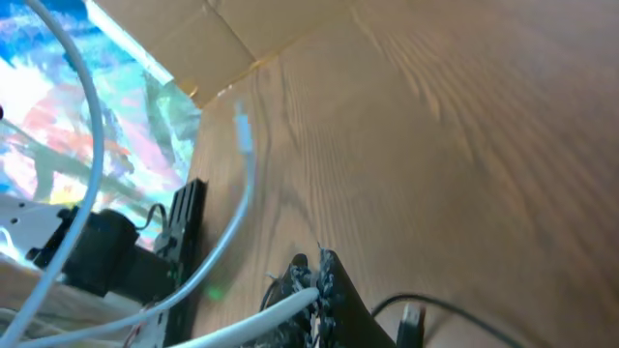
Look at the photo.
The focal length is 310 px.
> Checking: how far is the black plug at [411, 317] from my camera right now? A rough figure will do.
25 centimeters
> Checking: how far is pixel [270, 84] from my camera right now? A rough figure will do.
68 centimeters
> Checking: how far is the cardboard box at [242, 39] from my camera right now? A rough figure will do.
77 centimeters
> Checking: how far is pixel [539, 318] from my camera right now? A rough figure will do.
21 centimeters
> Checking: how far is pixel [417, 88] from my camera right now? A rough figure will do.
41 centimeters
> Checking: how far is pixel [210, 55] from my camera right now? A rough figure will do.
79 centimeters
